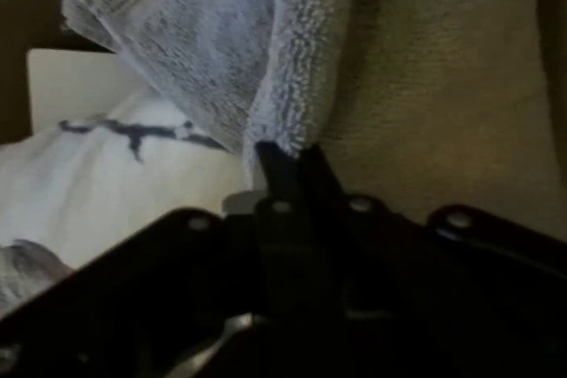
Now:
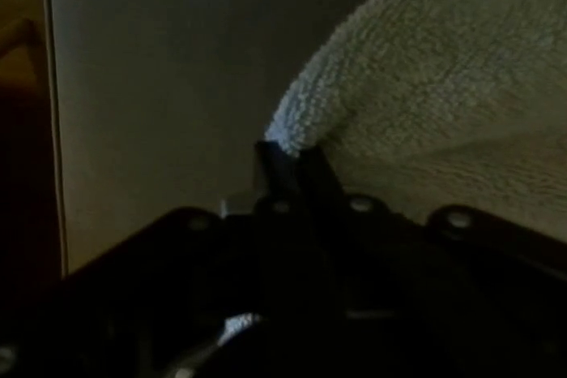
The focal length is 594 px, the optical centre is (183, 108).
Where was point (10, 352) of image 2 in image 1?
on the gripper
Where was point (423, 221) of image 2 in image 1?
on the gripper
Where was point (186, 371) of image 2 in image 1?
on the gripper
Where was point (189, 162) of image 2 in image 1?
out of view
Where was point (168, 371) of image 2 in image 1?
on the gripper
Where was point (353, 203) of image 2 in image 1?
on the gripper
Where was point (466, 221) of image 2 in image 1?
on the gripper
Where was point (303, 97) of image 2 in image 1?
moved
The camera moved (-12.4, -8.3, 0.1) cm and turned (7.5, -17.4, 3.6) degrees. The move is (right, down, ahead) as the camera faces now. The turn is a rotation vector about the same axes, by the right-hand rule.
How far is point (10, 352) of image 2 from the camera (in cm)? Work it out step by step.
Match in image 1: it moves with the camera, so can't triangulate
Depth: about 8.7 cm
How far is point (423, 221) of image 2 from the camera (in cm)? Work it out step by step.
Match in image 1: it moves with the camera, so can't triangulate
Depth: about 16.0 cm
